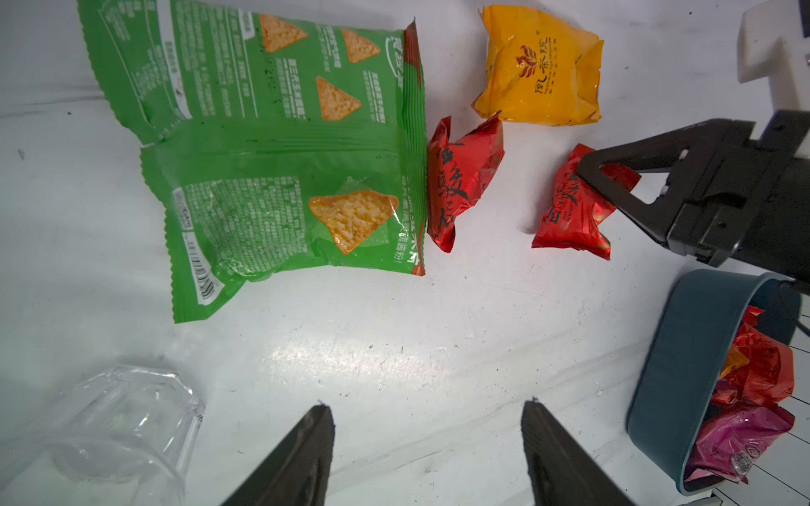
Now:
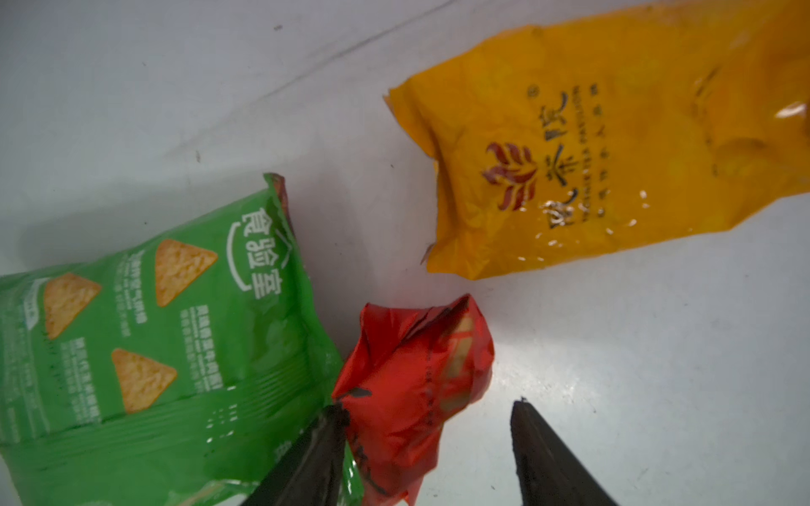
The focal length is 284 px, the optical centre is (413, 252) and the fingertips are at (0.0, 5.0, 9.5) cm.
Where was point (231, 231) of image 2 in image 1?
[386, 41]
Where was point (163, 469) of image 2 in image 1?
[344, 160]
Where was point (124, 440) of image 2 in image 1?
[320, 136]
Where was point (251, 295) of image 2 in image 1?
[397, 82]
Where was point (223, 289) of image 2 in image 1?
[385, 70]
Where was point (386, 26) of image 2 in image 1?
out of view
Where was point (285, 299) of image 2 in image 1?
[402, 97]
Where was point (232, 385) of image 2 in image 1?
[389, 124]
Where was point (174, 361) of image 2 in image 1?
[359, 97]
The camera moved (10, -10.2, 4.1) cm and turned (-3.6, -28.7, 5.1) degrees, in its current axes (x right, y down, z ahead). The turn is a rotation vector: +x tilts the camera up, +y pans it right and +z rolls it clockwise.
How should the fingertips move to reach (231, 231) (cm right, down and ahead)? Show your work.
In image 1: (386, 41)
Lens distortion: small
Without the rotation = (386, 41) rotated by (3.6, 28.7, -5.1) degrees = (514, -7)
Parallax in x = 514 − 231 = 283 px
Pixels from centre = 514 − 413 = 101 px
Depth = (focal length × move right − pixels from centre × move ahead) ÷ parallax = (284 × 10 − 101 × 4.1) ÷ 283 = (2840 − 414.1) ÷ 283 = 2425.9 ÷ 283 = 8.6 cm
Right of the camera = (x − centre x) × depth ÷ focal length = (231 − 413) × 8.6 ÷ 284 = -5.5 cm
Down from the camera = (y − centre y) × depth ÷ focal length = (231 − 252) × 8.6 ÷ 284 = -0.6 cm
Offset = (right, down, depth) − fingertips = (-5.5, -0.6, 8.6) − (0.0, 5.0, 9.5) = (-5.5, -5.6, -0.9) cm
Is that point where the fingertips would close? no
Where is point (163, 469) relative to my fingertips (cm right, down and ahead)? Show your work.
In image 1: (344, 160)
Lens distortion: small
Without the rotation = (344, 160) rotated by (3.6, 28.7, -5.1) degrees = (480, 140)
Parallax in y = 140 − 469 = -329 px
Pixels from centre = 140 − 252 = -112 px
Depth = (focal length × move down − pixels from centre × move ahead) ÷ parallax = (284 × (-10.2) − (-112) × 4.1) ÷ (-329) = (-2896.8 − (-459.2)) ÷ (-329) = -2437.6 ÷ (-329) = 7.4 cm
Right of the camera ≈ -6.6 cm
Down from the camera ≈ 5.3 cm
Offset = (right, down, depth) − fingertips = (-6.6, 5.3, 7.4) − (0.0, 5.0, 9.5) = (-6.6, 0.3, -2.1) cm
Is that point where the fingertips would close? no
